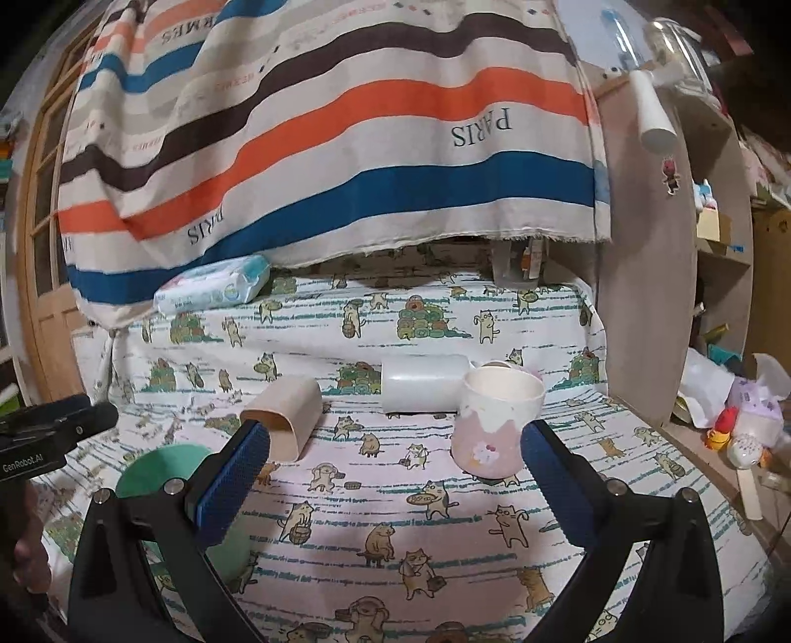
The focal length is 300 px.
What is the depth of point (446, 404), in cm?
36.9
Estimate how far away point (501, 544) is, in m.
0.182
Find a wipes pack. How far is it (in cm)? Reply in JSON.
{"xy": [213, 290], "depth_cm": 40.6}
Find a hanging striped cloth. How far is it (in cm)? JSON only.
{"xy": [346, 134], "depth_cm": 35.2}
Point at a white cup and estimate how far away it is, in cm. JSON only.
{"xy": [425, 384], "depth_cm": 36.1}
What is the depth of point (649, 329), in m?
0.299
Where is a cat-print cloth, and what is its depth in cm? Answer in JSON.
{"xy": [396, 534], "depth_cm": 20.4}
